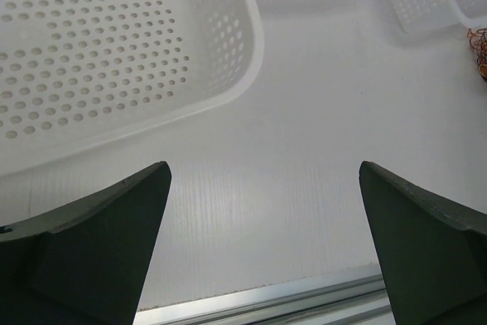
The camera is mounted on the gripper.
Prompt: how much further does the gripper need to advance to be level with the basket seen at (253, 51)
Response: Close to 0.153 metres.

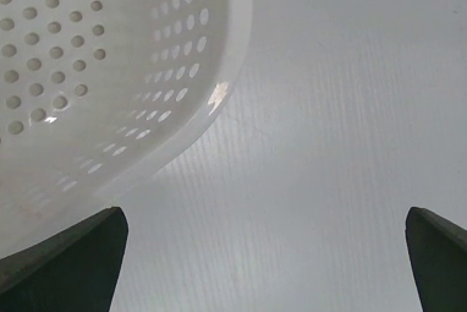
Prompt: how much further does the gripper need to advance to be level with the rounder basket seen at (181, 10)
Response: Close to 0.112 metres.

